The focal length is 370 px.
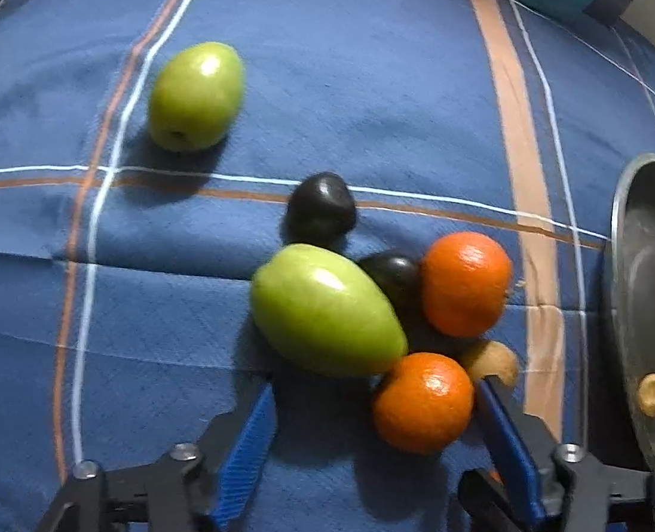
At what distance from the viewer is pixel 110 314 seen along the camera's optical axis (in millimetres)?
123

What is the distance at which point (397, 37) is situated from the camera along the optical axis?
181 mm

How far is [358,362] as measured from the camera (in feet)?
0.358

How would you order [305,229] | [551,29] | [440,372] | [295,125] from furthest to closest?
1. [551,29]
2. [295,125]
3. [305,229]
4. [440,372]

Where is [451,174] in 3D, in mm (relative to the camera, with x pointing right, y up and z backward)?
(58, 44, -163)

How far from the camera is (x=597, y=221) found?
0.179 meters

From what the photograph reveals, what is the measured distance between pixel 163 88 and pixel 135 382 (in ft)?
0.355

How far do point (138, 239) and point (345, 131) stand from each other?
0.327ft

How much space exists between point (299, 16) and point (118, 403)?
210mm

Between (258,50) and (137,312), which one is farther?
(258,50)

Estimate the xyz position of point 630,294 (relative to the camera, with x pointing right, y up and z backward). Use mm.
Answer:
(190, -16, -174)

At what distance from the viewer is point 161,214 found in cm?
13.5

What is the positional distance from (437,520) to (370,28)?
25.3cm

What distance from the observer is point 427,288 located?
125 mm

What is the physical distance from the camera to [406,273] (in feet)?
0.415

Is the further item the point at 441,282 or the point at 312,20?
the point at 312,20

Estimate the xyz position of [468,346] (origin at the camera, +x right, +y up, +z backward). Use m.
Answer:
(0.057, -0.033, -0.139)

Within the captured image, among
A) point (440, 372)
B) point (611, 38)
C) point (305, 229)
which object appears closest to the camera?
point (440, 372)

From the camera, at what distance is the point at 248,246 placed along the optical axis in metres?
0.138

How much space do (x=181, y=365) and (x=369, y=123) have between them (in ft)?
0.430

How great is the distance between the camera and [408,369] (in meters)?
0.113

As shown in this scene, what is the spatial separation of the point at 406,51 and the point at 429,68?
17 mm

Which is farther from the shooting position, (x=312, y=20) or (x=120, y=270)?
(x=312, y=20)
